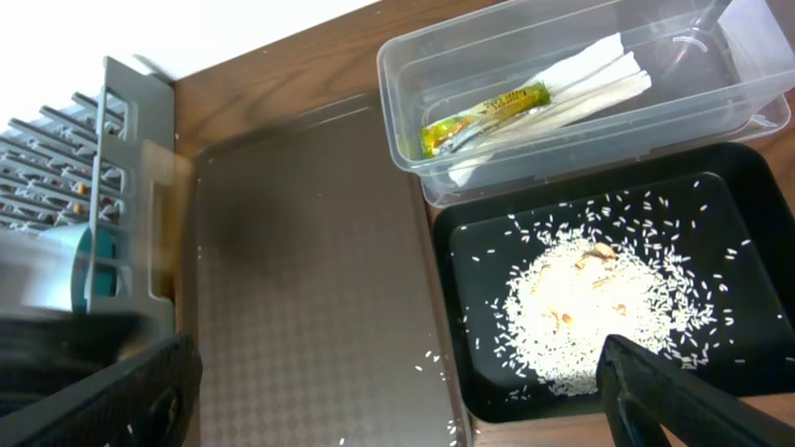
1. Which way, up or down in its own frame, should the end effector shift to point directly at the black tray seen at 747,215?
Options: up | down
down
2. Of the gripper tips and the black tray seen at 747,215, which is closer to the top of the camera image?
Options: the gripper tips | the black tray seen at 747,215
the black tray seen at 747,215
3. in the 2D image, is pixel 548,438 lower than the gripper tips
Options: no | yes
yes
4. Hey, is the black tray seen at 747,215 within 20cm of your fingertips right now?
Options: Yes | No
No
